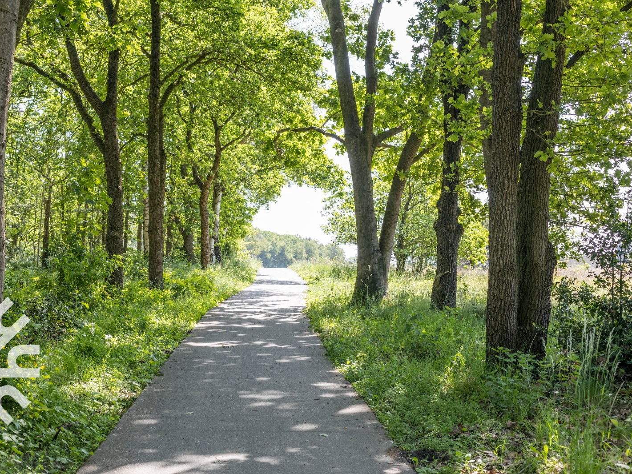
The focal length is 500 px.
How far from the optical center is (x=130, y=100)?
1749 centimetres

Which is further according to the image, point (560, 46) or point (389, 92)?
point (389, 92)

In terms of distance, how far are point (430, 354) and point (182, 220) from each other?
23418 millimetres

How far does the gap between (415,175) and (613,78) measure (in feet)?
17.2

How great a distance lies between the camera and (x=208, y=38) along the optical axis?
47.9 feet

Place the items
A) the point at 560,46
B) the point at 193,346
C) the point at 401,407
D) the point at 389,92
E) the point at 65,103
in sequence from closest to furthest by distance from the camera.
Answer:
the point at 401,407, the point at 560,46, the point at 193,346, the point at 389,92, the point at 65,103

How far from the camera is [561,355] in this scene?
6192 mm

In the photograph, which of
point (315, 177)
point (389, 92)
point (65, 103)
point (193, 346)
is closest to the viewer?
point (193, 346)

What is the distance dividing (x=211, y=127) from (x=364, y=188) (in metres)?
13.6

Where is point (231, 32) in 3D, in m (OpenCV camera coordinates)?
(-2.37, -5.74, 13.93)

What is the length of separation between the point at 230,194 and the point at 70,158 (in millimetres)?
14307

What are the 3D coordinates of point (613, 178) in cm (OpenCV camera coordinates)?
(461, -90, 780)

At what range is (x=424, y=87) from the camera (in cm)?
1196

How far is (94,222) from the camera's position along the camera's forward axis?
11000mm

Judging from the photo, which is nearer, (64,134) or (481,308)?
(481,308)

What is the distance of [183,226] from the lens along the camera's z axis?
29.7m

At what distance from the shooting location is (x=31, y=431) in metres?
4.16

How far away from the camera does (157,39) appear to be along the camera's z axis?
13738 millimetres

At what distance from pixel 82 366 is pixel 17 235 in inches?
1544

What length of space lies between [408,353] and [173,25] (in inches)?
521

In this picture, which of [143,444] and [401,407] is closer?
[143,444]

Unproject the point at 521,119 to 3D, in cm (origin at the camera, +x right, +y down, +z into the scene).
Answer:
(283, -161, 692)

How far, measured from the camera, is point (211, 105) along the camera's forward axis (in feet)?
58.2
